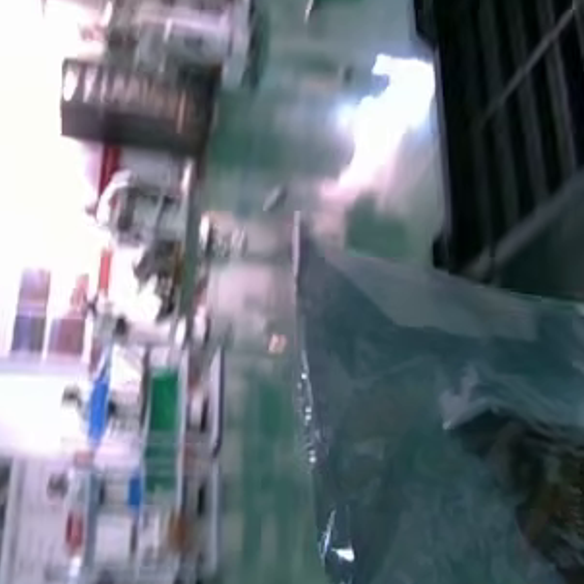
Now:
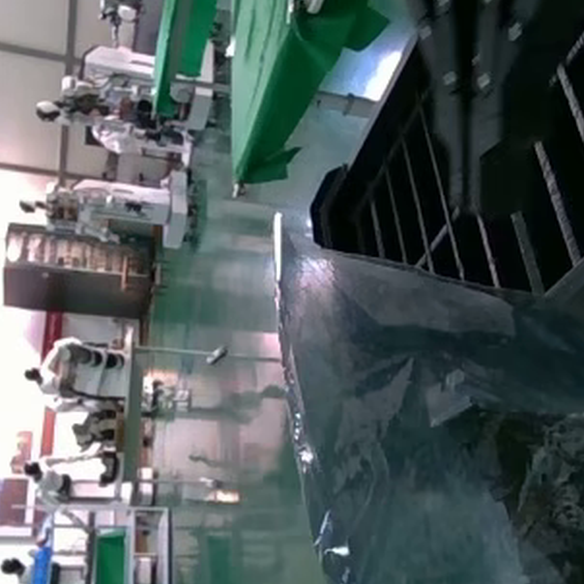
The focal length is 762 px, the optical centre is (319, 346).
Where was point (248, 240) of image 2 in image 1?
[310, 81]
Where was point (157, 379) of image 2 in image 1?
[213, 223]
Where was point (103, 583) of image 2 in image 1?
[157, 415]
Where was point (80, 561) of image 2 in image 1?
[135, 396]
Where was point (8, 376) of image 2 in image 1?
[66, 212]
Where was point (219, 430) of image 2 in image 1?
[273, 277]
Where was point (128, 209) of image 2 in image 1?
[186, 47]
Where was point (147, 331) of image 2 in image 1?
[204, 170]
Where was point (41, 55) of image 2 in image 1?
out of view
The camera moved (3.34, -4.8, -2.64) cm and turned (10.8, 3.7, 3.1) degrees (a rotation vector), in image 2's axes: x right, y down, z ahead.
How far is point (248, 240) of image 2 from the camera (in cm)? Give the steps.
In image 1: (310, 81)
Lens distortion: small
Corrected for the turn = (310, 81) rotated by (-10.8, -3.7, -3.1) degrees = (252, 235)
Disparity in y = 235 - 240 = -5 px, too small to triangulate
Estimated depth ≈ 482.5 cm
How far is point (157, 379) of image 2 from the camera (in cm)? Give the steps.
In image 1: (213, 223)
Lens distortion: small
Corrected for the turn = (213, 223) rotated by (-10.8, -3.7, -3.1) degrees = (161, 374)
Disparity in y = 374 - 379 = -5 px, too small to triangulate
Estimated depth ≈ 695.2 cm
